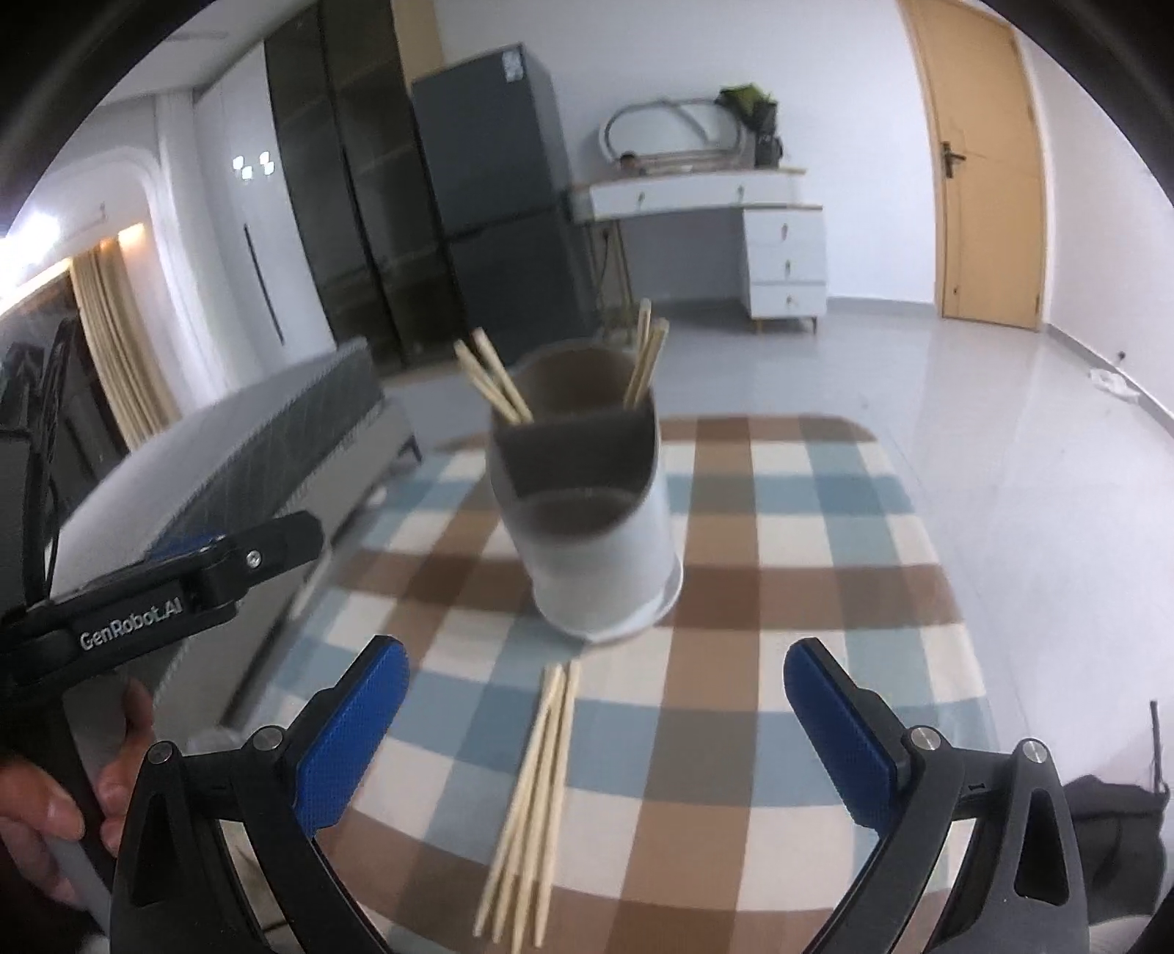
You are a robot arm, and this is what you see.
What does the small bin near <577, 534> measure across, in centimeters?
10.0 cm
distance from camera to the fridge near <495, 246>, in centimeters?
152.4 cm
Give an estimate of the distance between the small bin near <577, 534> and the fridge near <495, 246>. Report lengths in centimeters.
167.9 cm
